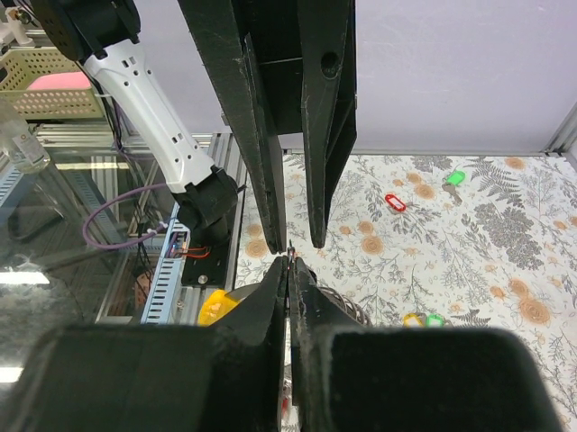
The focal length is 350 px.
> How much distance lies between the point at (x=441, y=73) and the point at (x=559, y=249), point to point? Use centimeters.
Around 39.9 centimeters.
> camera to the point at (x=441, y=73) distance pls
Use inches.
Around 27.8 inches.
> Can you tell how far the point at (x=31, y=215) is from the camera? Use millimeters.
Around 660 millimeters.
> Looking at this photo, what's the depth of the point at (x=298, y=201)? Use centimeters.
Around 68.5 centimeters.
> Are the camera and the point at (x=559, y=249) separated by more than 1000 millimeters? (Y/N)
N.
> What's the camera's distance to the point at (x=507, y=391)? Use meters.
Around 0.030 meters.
